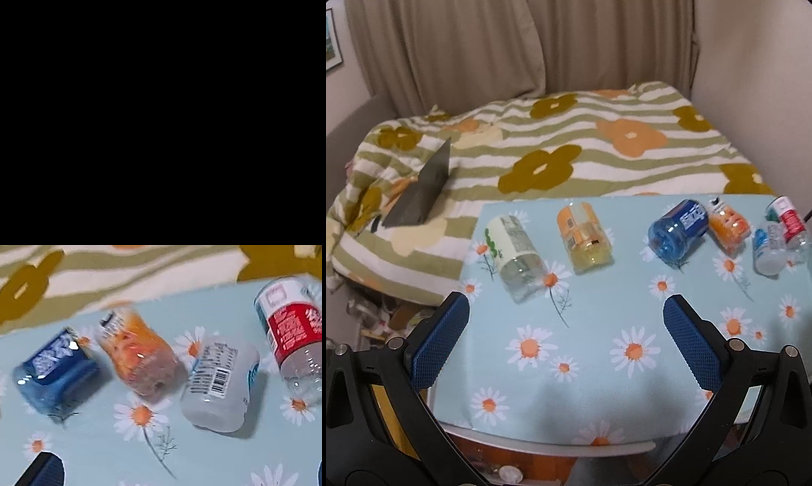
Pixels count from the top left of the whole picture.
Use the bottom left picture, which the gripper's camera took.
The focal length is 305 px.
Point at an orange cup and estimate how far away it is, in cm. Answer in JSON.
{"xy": [138, 352], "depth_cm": 28.2}
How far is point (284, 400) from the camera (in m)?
0.30
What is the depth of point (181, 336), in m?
0.36
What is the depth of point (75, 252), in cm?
71.9
